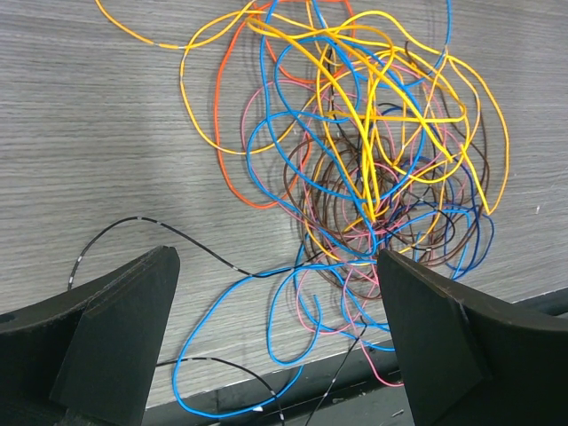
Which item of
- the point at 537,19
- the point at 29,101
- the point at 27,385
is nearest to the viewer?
the point at 27,385

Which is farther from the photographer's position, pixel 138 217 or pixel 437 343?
pixel 138 217

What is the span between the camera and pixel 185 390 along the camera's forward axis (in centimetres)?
23.0

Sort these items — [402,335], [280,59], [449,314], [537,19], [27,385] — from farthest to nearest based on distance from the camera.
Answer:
[537,19] > [280,59] > [402,335] > [449,314] > [27,385]

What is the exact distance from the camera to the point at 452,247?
31.3 centimetres

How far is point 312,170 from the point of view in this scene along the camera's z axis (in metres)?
0.248

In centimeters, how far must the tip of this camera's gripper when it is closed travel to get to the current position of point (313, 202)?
10.3

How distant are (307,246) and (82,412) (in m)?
0.184

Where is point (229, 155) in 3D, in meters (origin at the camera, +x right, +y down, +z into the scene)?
(-0.035, -0.038, 0.223)

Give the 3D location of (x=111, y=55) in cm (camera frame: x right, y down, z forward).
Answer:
(-9.6, -8.8, 19.0)

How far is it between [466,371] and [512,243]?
32.6 cm

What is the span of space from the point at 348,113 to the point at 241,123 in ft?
0.266

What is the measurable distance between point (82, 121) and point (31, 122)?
0.078ft

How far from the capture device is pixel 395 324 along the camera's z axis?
12.8 centimetres

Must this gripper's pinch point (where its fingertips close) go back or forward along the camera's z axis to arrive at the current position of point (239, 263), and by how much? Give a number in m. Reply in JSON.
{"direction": "forward", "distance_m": 0.085}

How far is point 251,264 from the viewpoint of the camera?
23.8 cm

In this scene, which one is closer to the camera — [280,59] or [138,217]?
[138,217]

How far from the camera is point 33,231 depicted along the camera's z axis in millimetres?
185

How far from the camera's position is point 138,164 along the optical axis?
20.2cm

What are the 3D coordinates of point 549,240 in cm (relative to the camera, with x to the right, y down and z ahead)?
(28.5, 2.7, 37.0)

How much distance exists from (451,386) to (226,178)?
0.563 ft

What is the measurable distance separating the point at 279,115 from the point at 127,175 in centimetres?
10.0

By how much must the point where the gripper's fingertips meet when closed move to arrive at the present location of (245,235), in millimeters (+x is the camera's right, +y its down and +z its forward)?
(-23, -4, 84)

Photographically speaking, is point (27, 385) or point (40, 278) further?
point (40, 278)

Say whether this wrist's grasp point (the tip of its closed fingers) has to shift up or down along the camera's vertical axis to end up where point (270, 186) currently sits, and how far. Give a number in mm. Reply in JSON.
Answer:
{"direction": "up", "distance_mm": 37}

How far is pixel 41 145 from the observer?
18.2cm

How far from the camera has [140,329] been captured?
0.110 metres
